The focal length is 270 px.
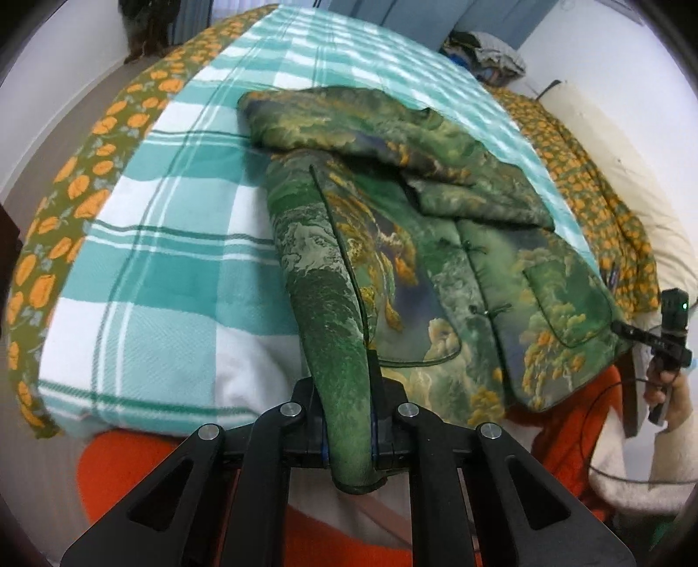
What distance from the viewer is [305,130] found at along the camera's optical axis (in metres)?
0.275

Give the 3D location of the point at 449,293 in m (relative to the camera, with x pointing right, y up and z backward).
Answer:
(0.102, -0.005, -0.252)

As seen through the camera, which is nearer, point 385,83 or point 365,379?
point 365,379

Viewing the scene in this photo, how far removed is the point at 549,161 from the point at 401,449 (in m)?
1.298

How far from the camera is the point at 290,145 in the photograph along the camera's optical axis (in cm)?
25.8

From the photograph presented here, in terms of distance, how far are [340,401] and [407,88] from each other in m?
0.816

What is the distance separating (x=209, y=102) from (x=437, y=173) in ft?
1.210

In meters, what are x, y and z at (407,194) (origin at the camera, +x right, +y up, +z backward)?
(0.074, 0.114, -0.306)

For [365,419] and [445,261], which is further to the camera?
[445,261]

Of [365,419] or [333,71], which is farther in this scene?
[333,71]

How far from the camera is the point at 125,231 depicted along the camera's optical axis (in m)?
0.195

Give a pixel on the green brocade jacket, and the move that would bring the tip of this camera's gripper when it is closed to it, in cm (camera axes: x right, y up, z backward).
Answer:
(436, 244), offset (10.1, 8.3, -15.2)

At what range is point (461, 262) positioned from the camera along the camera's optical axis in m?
0.281

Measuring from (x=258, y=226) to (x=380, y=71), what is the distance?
27.40 inches

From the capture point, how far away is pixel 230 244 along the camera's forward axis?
9.21 inches

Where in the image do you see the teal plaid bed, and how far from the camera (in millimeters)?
(166, 279), 193 millimeters

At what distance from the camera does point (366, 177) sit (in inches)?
11.77

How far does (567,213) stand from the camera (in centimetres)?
68.7

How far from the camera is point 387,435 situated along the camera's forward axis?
0.235 feet
